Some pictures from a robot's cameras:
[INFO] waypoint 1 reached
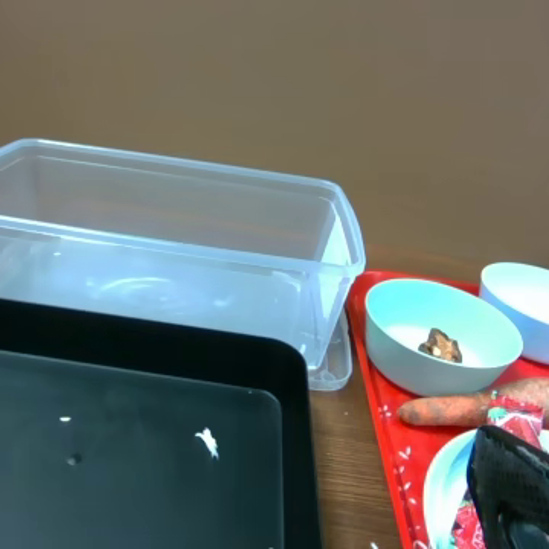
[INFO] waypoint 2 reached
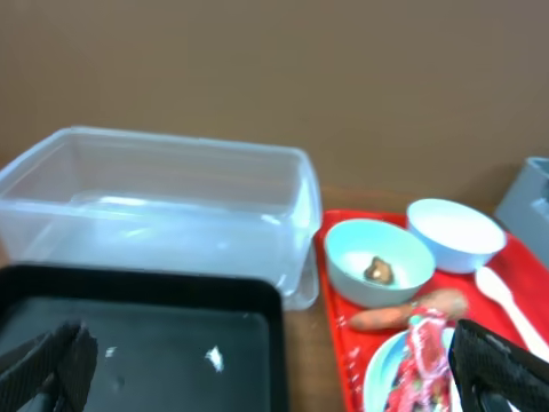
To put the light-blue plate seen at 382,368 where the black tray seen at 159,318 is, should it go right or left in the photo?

Left.

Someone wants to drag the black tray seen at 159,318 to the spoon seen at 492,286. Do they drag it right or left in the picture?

Right.

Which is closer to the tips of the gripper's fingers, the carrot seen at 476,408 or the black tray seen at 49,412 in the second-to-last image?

The black tray.

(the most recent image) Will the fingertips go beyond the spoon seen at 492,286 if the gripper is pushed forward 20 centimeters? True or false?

False.

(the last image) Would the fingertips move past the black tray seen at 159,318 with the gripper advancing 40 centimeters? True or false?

True.

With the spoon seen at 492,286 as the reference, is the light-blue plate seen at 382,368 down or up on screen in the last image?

Down.

